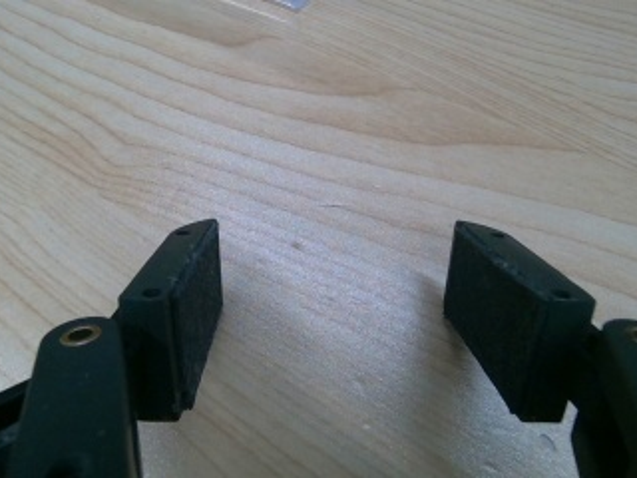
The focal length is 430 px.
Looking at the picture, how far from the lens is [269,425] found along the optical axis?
0.097 meters

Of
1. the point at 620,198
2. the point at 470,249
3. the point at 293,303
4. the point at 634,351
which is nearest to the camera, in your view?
the point at 634,351

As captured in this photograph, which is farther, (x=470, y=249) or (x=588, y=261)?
(x=588, y=261)

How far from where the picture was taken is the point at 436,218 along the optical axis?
0.125 meters

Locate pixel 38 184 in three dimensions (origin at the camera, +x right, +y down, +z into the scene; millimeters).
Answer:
(-84, -16, 125)

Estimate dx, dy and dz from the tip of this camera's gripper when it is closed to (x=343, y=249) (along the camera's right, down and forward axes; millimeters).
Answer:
(3, -3, 6)

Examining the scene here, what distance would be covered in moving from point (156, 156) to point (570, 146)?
130 millimetres

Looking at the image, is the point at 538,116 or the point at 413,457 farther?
the point at 538,116

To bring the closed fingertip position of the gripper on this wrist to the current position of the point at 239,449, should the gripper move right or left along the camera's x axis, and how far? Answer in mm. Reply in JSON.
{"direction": "left", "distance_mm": 21}

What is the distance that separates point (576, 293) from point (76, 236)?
0.118 m

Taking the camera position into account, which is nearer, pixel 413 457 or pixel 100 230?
pixel 413 457

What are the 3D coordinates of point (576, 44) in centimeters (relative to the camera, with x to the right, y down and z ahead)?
(9.5, -7.2, 16.4)

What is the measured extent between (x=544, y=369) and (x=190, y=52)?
14.7 centimetres

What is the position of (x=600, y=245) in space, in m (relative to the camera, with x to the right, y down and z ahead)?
(0.078, 0.002, 0.123)

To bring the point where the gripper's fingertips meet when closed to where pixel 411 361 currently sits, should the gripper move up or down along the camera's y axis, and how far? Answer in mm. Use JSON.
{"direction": "down", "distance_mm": 23}

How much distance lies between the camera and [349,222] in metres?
0.123

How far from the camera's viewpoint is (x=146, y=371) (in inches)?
2.64

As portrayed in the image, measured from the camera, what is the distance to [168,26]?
0.526ft

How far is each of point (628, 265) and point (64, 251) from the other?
154mm

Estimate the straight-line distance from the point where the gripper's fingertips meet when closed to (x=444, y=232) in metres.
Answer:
0.034

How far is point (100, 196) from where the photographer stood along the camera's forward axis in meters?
0.124

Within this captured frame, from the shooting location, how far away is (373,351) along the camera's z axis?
4.18 inches

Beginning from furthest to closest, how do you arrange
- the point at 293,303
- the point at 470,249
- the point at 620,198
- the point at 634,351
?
1. the point at 620,198
2. the point at 293,303
3. the point at 470,249
4. the point at 634,351

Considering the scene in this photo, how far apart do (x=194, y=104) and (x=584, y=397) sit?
131mm

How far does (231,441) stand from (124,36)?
145mm

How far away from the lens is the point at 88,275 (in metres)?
0.112

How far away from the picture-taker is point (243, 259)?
0.381 feet
